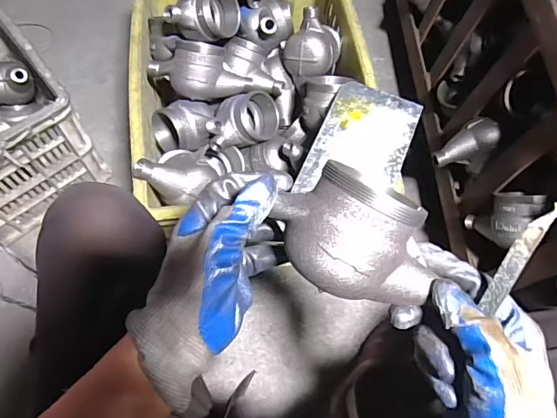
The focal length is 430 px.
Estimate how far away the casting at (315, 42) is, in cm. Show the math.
Endpoints: (311, 6), (311, 77)
Actual span ~ 11.9 cm
Span in the image = 77 - 6 = 71 px
Depth = focal length * actual span / span in the image = 430 * 11.9 / 71 = 72.1 cm
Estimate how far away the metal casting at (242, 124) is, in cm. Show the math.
Endpoints: (206, 123), (279, 123)
Actual span ~ 12.1 cm
Span in the image = 279 - 206 = 73 px
Depth = focal length * actual span / span in the image = 430 * 12.1 / 73 = 71.3 cm
